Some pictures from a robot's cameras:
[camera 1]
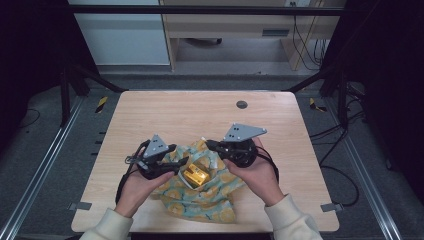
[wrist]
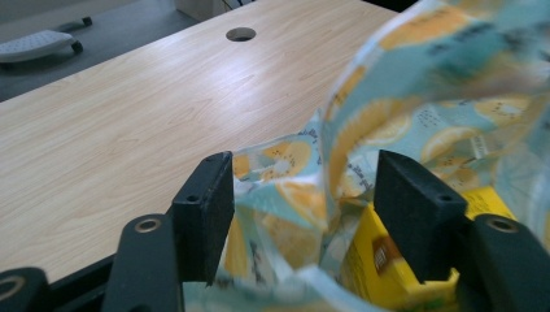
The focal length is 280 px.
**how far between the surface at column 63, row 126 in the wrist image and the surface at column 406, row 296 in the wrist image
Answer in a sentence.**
A straight line from the surface at column 63, row 126 in the wrist image to the surface at column 406, row 296 in the wrist image would be 38.1 cm long.

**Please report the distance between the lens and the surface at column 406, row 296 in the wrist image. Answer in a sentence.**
Seen from the camera, the surface at column 406, row 296 in the wrist image lies at a depth of 9.4 cm.

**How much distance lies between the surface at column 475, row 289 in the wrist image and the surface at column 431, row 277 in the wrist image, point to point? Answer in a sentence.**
The vector from the surface at column 475, row 289 in the wrist image to the surface at column 431, row 277 in the wrist image has a length of 1.2 cm.

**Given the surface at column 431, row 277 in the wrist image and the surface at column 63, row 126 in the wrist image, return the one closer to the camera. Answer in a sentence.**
Between the surface at column 431, row 277 in the wrist image and the surface at column 63, row 126 in the wrist image, the one that comes first in depth is the surface at column 431, row 277 in the wrist image.

